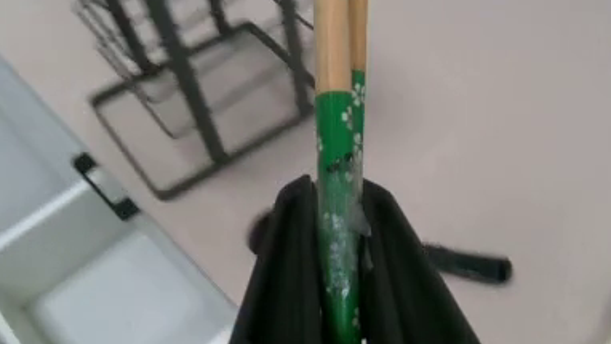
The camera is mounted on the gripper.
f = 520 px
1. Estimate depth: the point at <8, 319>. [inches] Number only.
25
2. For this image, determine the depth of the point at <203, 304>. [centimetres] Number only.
73
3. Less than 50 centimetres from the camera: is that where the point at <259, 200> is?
Yes
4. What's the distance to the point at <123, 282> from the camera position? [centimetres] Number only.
76
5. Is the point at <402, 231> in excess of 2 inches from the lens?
Yes
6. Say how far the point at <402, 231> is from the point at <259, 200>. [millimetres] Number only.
265
